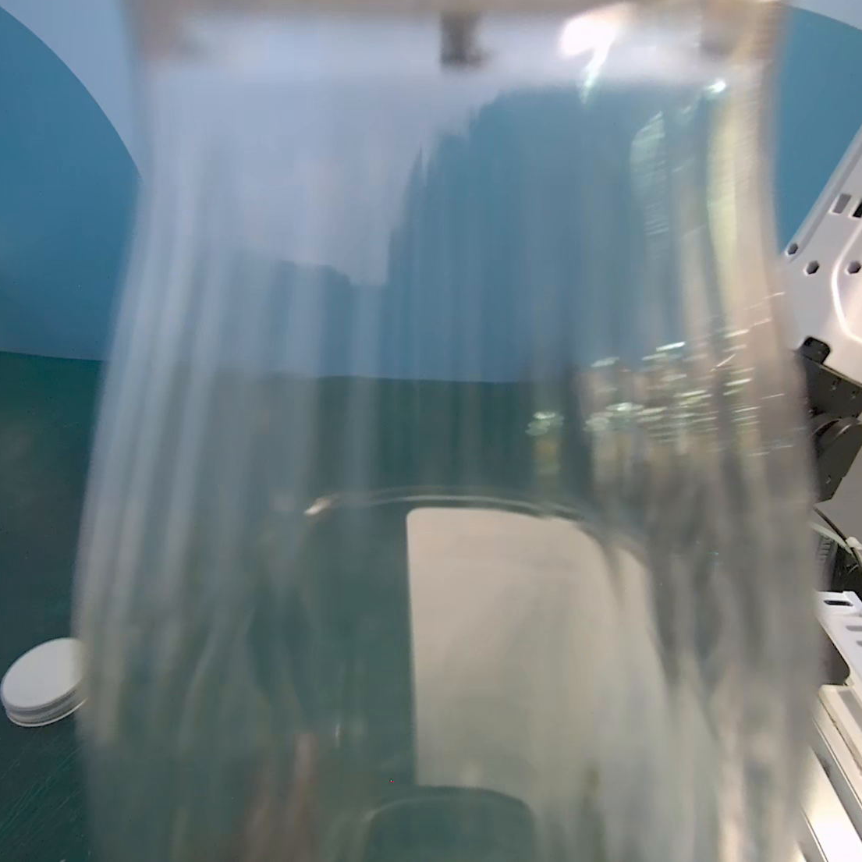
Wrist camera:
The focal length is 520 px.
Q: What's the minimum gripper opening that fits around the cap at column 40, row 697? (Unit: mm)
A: 36 mm.
